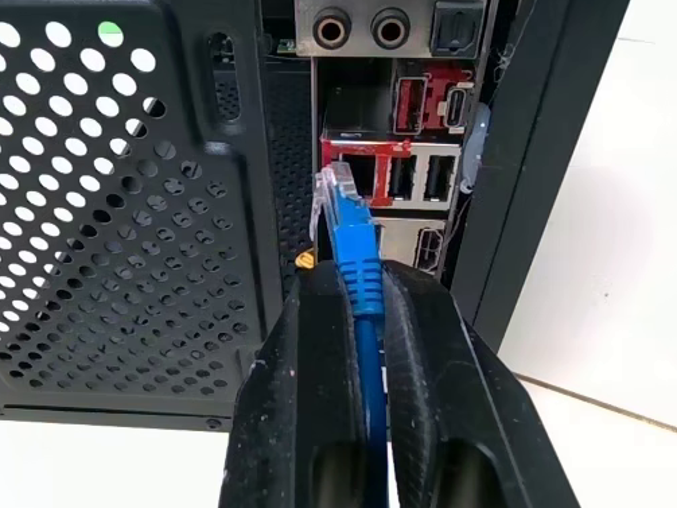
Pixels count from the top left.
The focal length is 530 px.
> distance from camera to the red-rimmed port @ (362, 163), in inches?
Looks like 5.0 inches.
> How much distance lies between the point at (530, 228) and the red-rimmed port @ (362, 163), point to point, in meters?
The distance is about 0.045 meters.
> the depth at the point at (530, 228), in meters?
0.134 meters.
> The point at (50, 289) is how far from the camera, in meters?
0.151 meters.
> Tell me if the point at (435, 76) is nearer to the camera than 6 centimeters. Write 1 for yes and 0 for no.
0
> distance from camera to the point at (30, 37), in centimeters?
It's roughly 9.9 centimeters from the lens.
